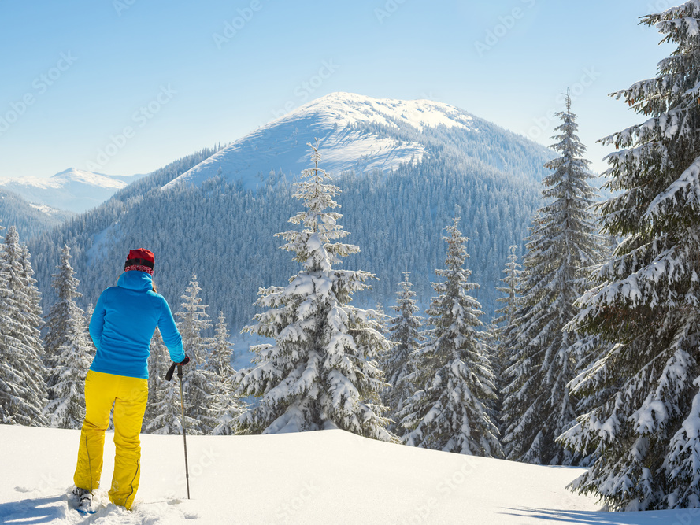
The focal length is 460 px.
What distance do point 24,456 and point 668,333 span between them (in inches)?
324

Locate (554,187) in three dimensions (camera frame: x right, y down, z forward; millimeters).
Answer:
(7879, -2884, 17971)

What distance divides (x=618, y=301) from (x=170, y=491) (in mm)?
5935

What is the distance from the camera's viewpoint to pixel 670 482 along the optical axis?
5603mm

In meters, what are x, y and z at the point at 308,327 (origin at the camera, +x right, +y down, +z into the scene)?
(-1.15, 1.77, 12.60)

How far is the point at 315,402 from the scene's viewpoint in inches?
499

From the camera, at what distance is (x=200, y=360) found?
3150 centimetres

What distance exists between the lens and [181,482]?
4.95 m

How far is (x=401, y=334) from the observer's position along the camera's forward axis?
27.8m

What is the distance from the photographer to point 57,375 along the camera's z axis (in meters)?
26.3

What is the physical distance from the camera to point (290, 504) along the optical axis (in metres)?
4.37

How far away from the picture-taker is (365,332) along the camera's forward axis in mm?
13469

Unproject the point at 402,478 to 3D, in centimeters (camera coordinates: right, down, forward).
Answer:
(66, 273, 582)

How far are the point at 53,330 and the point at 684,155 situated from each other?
104 feet

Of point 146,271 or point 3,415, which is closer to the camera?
point 146,271

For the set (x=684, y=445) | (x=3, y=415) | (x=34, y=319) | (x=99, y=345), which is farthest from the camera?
(x=34, y=319)

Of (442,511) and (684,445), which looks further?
(684,445)

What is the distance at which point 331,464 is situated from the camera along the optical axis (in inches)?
244

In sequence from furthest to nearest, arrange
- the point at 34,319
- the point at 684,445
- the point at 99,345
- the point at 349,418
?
1. the point at 34,319
2. the point at 349,418
3. the point at 684,445
4. the point at 99,345

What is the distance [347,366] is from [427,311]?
8.81 m

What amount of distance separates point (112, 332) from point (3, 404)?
19.0 metres

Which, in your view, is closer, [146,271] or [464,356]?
[146,271]

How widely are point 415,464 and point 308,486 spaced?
2397mm
